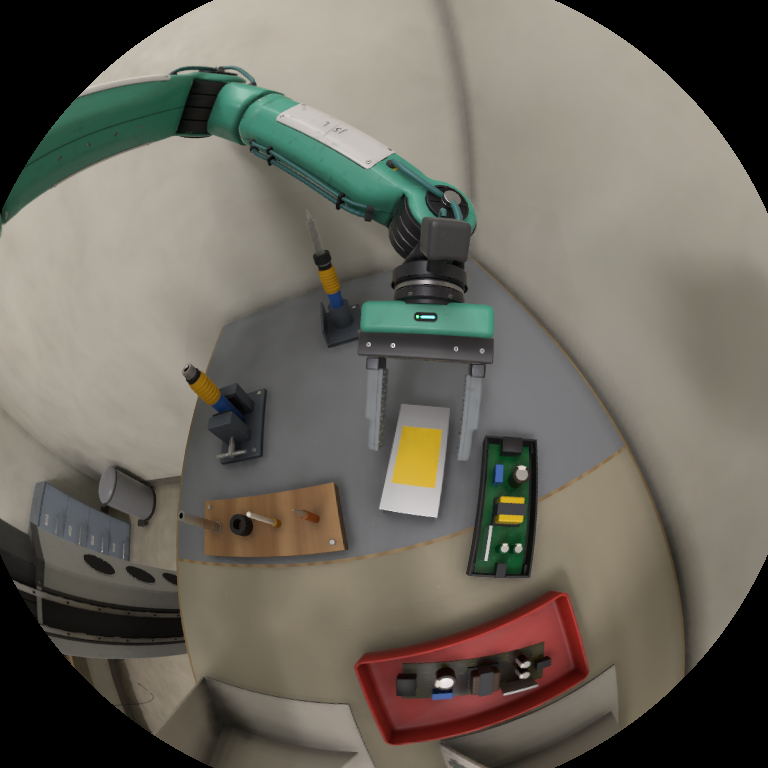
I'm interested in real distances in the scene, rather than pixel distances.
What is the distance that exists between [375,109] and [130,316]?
28.52 inches

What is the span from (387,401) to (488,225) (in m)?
0.407

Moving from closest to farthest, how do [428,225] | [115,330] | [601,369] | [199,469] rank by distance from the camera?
[428,225] → [601,369] → [199,469] → [115,330]

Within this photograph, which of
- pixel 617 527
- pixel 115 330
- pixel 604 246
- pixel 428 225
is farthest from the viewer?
pixel 115 330

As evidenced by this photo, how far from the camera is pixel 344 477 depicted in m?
0.257

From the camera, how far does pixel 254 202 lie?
0.344 metres

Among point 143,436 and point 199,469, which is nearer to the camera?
point 199,469

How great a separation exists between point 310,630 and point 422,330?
0.994ft

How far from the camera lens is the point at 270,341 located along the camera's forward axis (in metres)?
0.429

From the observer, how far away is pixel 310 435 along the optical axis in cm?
29.6

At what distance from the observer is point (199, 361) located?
0.581 m

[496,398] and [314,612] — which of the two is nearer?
[314,612]

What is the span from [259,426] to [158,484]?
1679mm

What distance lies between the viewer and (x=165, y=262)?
14.07 inches

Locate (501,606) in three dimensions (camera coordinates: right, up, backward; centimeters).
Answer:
(10.7, -20.2, -14.9)

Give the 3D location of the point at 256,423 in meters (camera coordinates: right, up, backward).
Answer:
(-0.172, -0.053, -0.310)

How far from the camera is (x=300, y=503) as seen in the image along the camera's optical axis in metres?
0.230

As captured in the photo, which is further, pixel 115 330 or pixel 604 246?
pixel 115 330

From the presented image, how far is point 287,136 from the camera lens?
0.484ft

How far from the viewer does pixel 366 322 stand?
206 mm

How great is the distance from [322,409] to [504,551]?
0.854ft

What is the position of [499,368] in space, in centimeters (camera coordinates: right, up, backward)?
(15.3, 2.1, -31.1)

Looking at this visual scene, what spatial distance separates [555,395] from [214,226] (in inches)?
25.31
